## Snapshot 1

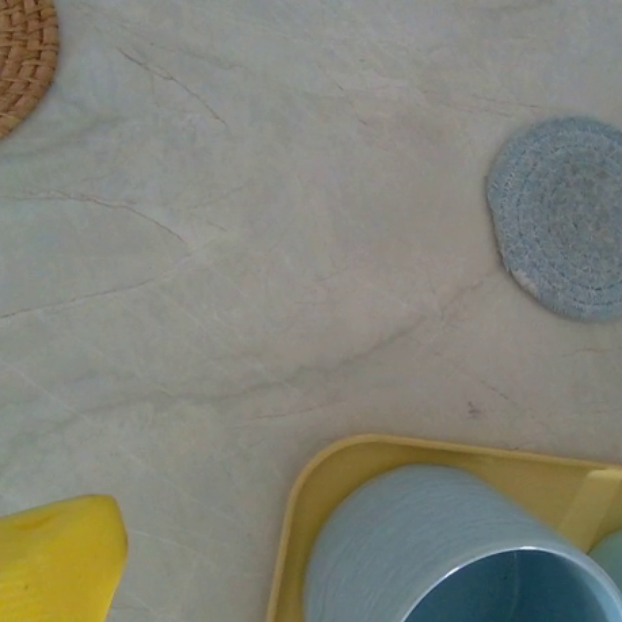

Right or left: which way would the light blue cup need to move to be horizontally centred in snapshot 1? left
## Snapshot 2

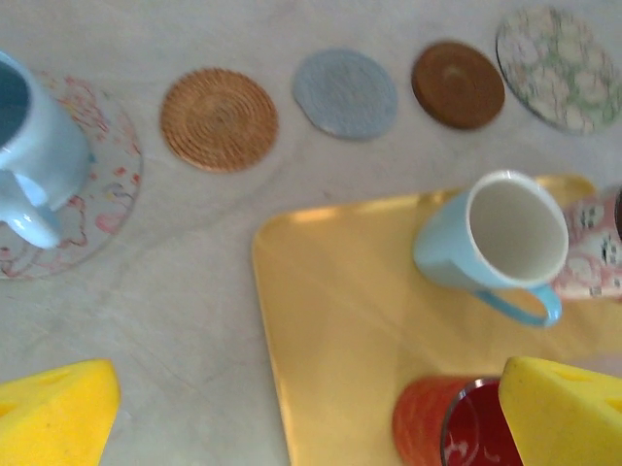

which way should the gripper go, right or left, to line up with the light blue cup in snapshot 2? right
